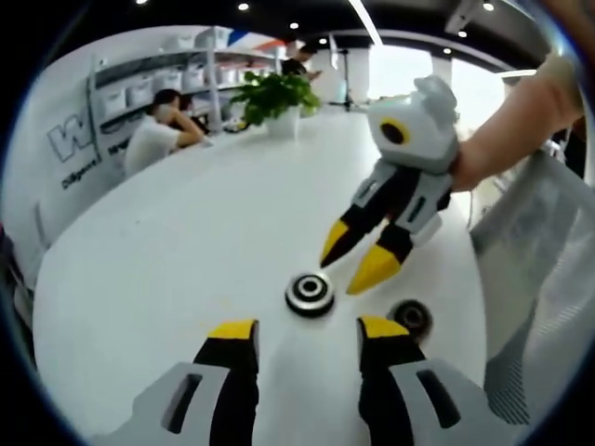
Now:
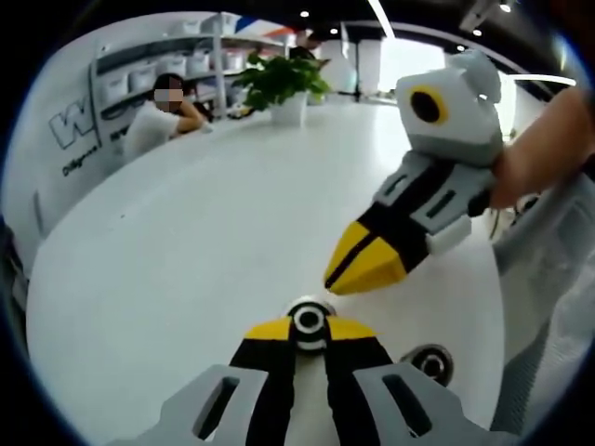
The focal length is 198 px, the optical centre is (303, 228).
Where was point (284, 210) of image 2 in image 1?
[285, 210]
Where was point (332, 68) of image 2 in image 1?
[323, 79]
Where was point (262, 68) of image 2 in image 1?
[257, 84]
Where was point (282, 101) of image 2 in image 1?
[277, 115]
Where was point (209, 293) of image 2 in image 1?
[227, 274]
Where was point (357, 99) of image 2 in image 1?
[347, 109]
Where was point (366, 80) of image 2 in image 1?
[356, 89]
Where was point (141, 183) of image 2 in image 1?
[149, 193]
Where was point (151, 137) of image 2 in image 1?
[152, 151]
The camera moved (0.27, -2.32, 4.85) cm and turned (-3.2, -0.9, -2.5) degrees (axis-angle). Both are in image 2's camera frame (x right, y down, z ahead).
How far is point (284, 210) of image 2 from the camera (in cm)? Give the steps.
In image 1: (285, 210)
Lens distortion: small
With the camera's turn undone = (285, 210) rotated by (3.2, 0.9, 2.5) degrees = (289, 198)
Parallax in y = 198 − 210 = -12 px
Pixels from centre = 198 − 228 = -30 px
Depth = (focal length × move down − pixels from centre × move ahead) / parallax = (198 × (-2.32) − (-30) × 4.85) / (-12) = (-459.36 − (-145.5)) / (-12) = -313.86 / (-12) = 26.2 cm
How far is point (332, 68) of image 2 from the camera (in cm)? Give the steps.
In image 1: (323, 79)
Lens distortion: too large to triangulate
Depth ≈ 167.3 cm
